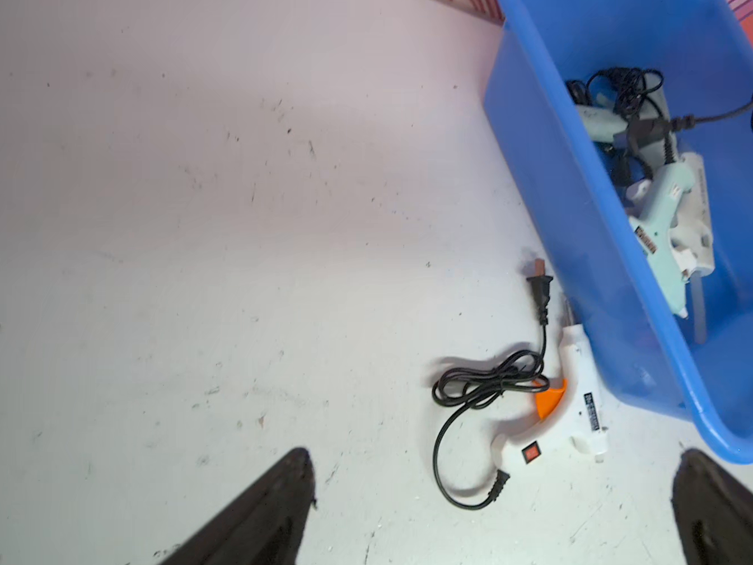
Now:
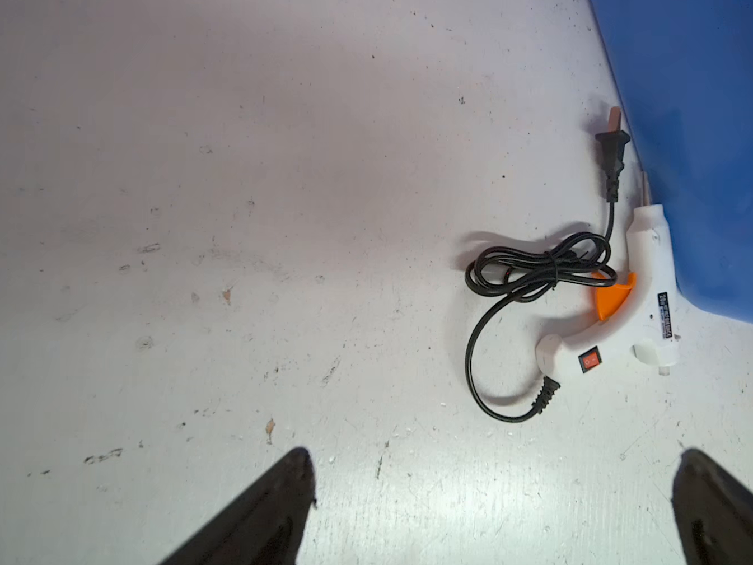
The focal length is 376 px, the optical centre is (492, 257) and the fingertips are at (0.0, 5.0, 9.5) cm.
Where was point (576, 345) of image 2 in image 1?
[520, 441]
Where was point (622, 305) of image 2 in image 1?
[557, 405]
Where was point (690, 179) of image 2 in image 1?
[602, 303]
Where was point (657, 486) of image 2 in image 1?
out of view
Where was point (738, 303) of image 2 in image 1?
[655, 398]
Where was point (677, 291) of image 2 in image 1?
[601, 391]
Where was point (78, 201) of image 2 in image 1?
[172, 363]
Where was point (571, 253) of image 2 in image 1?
[513, 367]
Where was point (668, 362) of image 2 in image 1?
[599, 451]
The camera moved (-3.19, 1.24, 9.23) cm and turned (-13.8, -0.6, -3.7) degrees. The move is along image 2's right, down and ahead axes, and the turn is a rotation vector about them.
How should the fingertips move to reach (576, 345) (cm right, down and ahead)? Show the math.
Match in image 1: (520, 441)
Lens distortion: small
Corrected for the turn = (520, 441) rotated by (13.8, 0.6, 3.7) degrees = (513, 340)
Shift in x = 513 − 576 = -63 px
Pixels from centre = 513 − 492 = 21 px
Depth = (focal length × move right − pixels from centre × move ahead) / shift = (376 × (-3.19) − 21 × 9.23) / (-63) = (-1199.44 − 193.83) / (-63) = -1393.27 / (-63) = 22.1 cm
Right of the camera ≈ 5.0 cm
Down from the camera ≈ 4.9 cm
From the fingertips = (right, down, depth) − fingertips = (5.0, 4.9, 22.1) − (0.0, 5.0, 9.5) = (5.0, -0.1, 12.6) cm
Between the fingers? no
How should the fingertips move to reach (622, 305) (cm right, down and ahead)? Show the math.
Match in image 1: (557, 405)
Lens distortion: small
Corrected for the turn = (557, 405) rotated by (13.8, 0.6, 3.7) degrees = (551, 312)
Shift in x = 551 − 622 = -71 px
Pixels from centre = 551 − 492 = 59 px
Depth = (focal length × move right − pixels from centre × move ahead) / shift = (376 × (-3.19) − 59 × 9.23) / (-71) = (-1199.44 − 544.57) / (-71) = -1744.01 / (-71) = 24.6 cm
Right of the camera ≈ 8.5 cm
Down from the camera ≈ 2.9 cm
From the fingertips = (right, down, depth) − fingertips = (8.5, 2.9, 24.6) − (0.0, 5.0, 9.5) = (8.5, -2.1, 15.1) cm
Between the fingers? no
